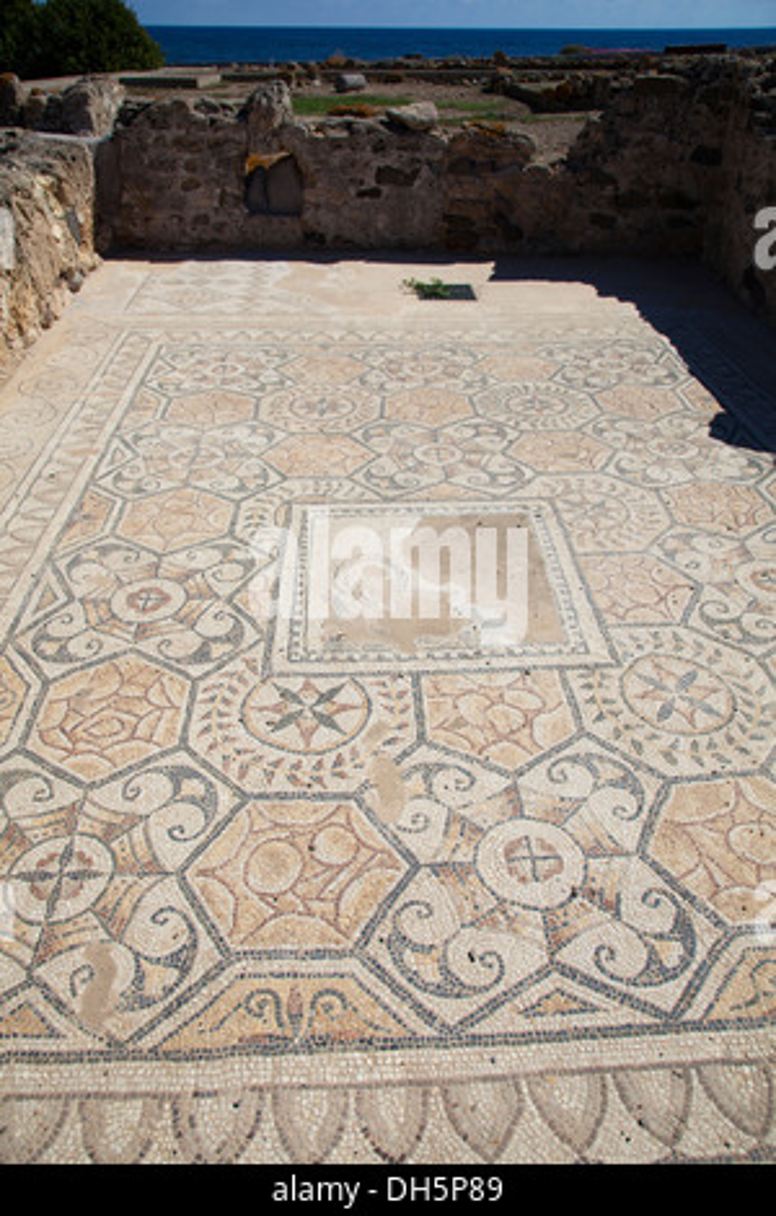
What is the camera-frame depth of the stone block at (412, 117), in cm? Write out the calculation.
Edge pixels: (385, 119), (438, 116)
True size across the line of sight ≈ 38.7 cm
Apparent size = sqrt((438 - 385)^2 + (119 - 116)^2) = 53 px
Focal length ≈ 840 px
Depth = focal length * true size / apparent size = 840 * 38.7 / 53 = 613.4 cm
